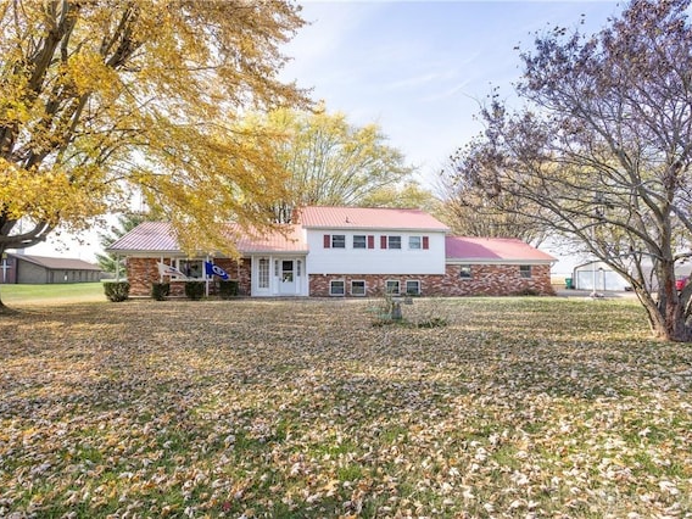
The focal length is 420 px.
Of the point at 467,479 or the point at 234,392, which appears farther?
the point at 234,392

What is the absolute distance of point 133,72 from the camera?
11.6 meters

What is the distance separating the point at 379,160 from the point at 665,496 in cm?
2951

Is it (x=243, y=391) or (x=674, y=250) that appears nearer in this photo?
(x=243, y=391)

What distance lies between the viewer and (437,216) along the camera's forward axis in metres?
34.0

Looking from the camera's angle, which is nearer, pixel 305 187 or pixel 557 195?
pixel 557 195

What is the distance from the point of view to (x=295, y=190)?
2902 centimetres

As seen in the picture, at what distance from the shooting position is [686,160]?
7173mm

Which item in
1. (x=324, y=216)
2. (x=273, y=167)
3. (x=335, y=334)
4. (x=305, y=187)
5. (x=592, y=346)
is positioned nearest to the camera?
(x=592, y=346)

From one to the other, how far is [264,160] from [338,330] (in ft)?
17.8

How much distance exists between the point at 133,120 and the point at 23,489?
9.31m

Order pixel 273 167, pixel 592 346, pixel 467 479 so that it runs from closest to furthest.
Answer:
1. pixel 467 479
2. pixel 592 346
3. pixel 273 167

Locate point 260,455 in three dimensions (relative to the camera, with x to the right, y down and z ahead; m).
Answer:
(-0.75, 1.70, 3.61)

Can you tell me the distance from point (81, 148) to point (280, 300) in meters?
9.90

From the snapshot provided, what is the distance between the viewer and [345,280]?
73.8ft

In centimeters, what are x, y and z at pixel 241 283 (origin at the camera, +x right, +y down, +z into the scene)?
(-550, 125, 2188)

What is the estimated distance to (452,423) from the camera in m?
4.23

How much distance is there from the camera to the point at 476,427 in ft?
13.6

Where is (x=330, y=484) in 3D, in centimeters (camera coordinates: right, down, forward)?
(-12, 169, 315)

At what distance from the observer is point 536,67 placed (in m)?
7.84

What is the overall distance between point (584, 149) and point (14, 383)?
10479mm

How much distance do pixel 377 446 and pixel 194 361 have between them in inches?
166

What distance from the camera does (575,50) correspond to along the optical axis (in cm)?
754
